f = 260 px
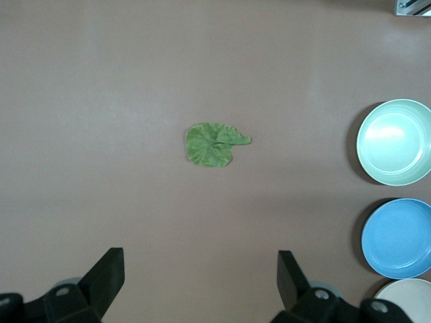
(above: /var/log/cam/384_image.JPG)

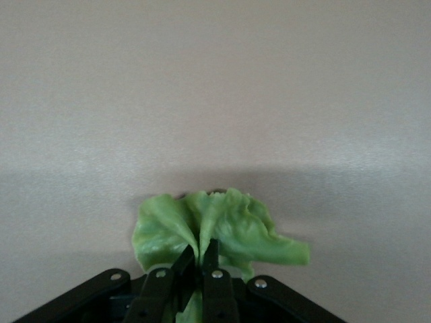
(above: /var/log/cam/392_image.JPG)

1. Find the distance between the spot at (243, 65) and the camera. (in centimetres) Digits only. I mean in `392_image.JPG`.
16.8
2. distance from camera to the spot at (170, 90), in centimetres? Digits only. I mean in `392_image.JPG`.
16.4
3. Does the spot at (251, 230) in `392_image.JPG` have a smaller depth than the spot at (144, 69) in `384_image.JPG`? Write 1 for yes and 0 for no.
1
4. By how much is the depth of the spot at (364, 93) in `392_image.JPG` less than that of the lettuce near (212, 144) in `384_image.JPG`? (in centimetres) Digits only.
43.4
